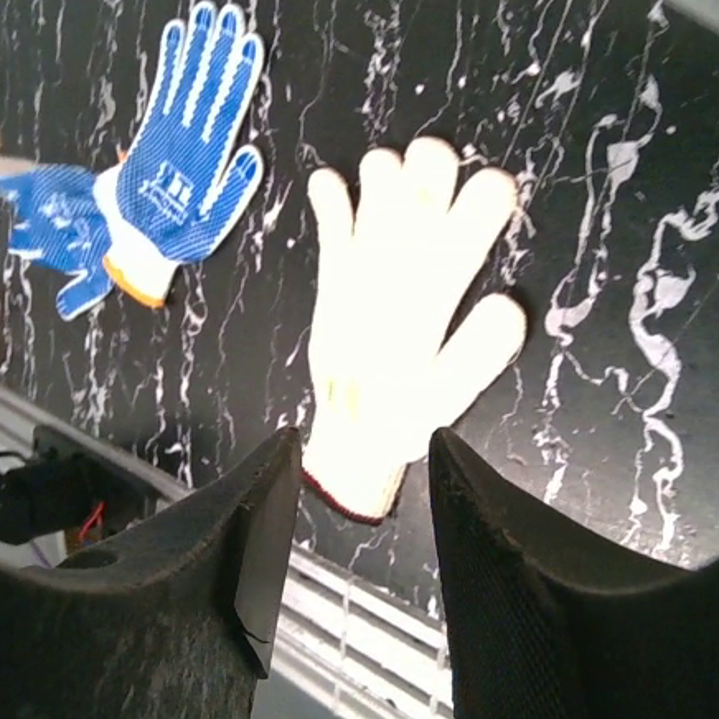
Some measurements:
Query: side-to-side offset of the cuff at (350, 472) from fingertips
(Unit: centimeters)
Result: Left: 1.3 centimeters.
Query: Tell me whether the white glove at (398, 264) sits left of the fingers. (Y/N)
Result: N.
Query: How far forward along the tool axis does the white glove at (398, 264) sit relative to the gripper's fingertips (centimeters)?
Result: ~19.2 centimeters.
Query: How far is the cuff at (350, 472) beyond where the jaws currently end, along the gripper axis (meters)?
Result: ~0.115 meters.
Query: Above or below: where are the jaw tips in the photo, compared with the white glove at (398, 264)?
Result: Below.
